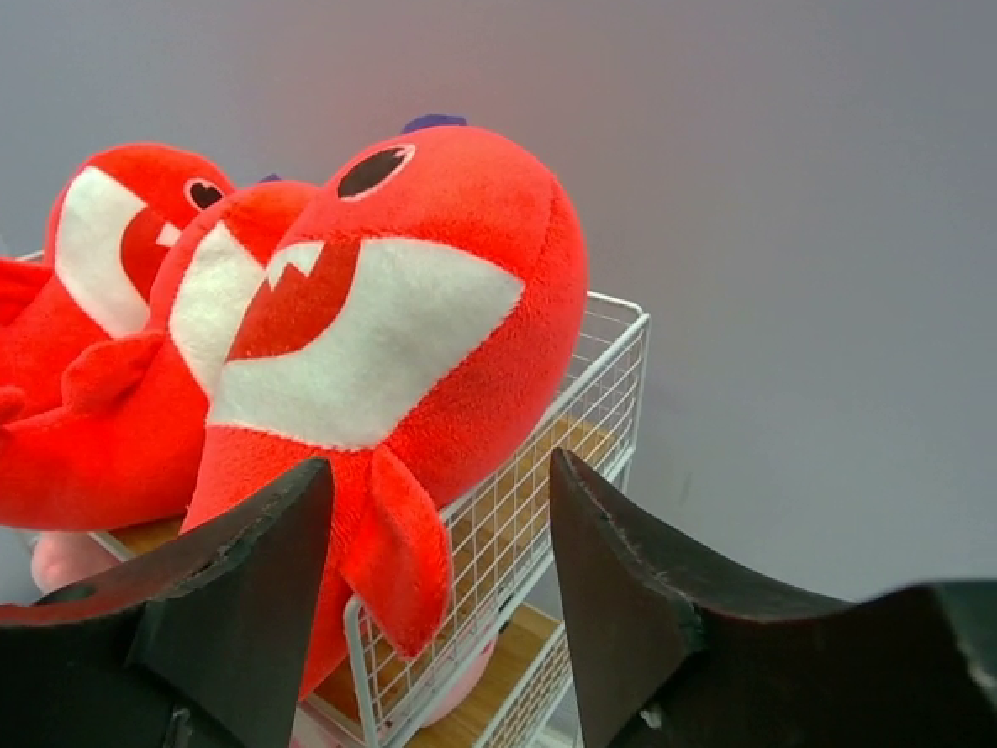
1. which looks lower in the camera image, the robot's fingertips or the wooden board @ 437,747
In the camera image, the wooden board @ 437,747 appears lower than the robot's fingertips.
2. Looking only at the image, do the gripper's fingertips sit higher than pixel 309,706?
Yes.
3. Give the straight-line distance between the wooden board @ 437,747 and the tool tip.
267 millimeters away.
